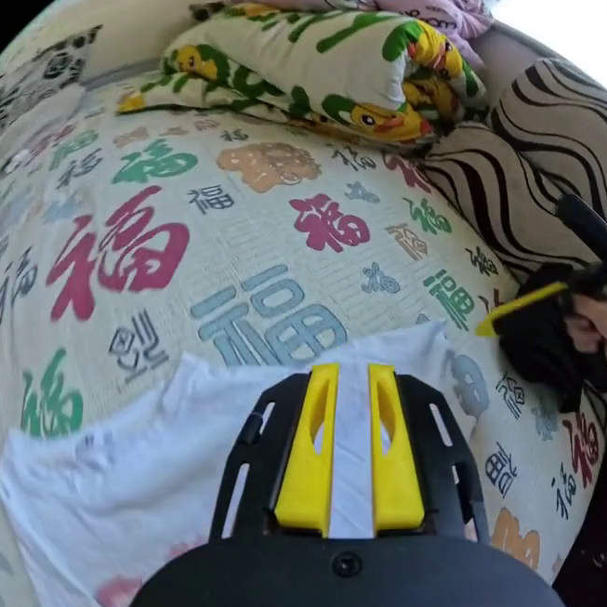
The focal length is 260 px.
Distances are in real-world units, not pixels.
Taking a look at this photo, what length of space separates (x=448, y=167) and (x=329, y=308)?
2.030 feet

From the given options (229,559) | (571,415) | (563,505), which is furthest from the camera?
(571,415)

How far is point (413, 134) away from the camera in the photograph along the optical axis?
62.9cm

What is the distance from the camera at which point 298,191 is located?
511 millimetres

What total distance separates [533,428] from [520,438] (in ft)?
0.20

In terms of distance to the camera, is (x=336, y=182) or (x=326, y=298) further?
(x=336, y=182)

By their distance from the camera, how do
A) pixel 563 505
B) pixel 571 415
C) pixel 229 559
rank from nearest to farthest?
pixel 229 559, pixel 563 505, pixel 571 415

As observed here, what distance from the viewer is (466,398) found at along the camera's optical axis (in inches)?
13.53

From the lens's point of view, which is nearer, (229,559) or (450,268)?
(229,559)

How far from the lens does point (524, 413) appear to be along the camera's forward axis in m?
0.36

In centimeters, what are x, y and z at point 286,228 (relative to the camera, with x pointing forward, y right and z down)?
(44.7, -3.1, -12.8)

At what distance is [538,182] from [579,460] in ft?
2.42

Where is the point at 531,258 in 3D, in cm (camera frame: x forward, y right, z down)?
(52.7, 59.1, -15.4)

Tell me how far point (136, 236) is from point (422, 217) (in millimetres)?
594

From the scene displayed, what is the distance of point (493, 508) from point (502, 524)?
0.04m

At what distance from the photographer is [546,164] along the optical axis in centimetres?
43.4

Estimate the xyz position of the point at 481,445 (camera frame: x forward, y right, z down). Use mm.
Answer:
(302, 275, 215)

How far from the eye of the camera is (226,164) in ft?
1.70

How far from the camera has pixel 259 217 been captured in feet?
1.47

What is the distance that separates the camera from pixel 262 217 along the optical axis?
448 millimetres

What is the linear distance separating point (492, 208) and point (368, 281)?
487mm

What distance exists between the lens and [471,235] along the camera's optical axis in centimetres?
62.7
